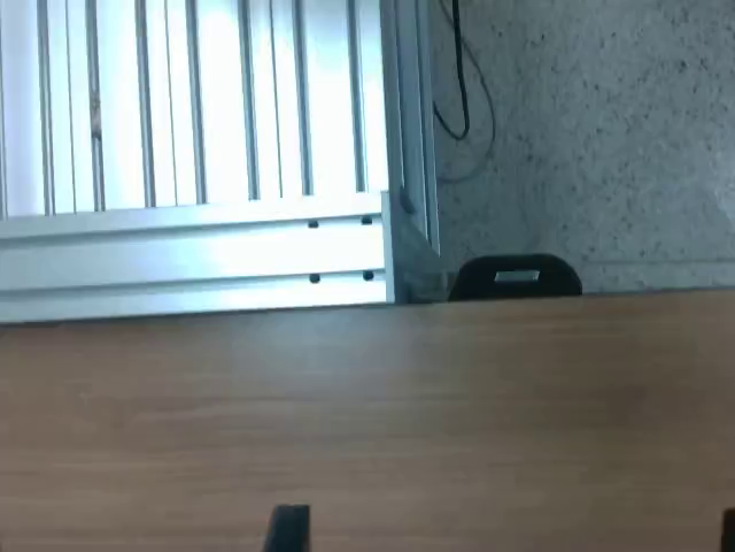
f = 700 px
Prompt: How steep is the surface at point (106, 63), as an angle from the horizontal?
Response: 7°

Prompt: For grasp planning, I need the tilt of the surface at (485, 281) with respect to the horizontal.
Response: 16°

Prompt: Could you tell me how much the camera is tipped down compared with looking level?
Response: 81°

